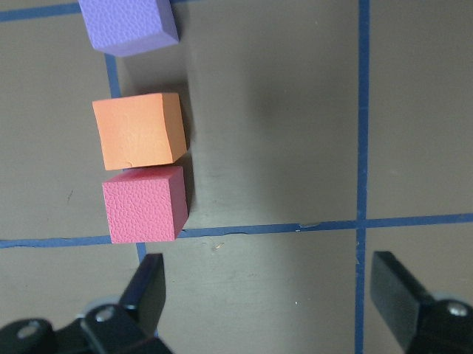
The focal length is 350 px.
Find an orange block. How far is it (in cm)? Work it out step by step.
Position in the image: (140, 127)
Endpoints: (100, 136), (182, 125)
Size in the image = sqrt((182 - 100)^2 + (136 - 125)^2) = 83 px
Real size: about 7.6 cm
Depth = focal length * real size / size in the image = 350 * 7.6 / 83 = 32.0 cm
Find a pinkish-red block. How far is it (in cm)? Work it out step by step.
Position in the image: (145, 198)
Endpoints: (106, 209), (186, 201)
Size in the image = sqrt((186 - 106)^2 + (209 - 201)^2) = 80 px
Real size: about 7.7 cm
Depth = focal length * real size / size in the image = 350 * 7.7 / 80 = 33.7 cm
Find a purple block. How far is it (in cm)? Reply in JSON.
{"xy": [123, 27], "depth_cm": 26.8}
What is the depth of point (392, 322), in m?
0.124
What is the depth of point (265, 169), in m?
0.358
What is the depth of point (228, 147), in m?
0.354
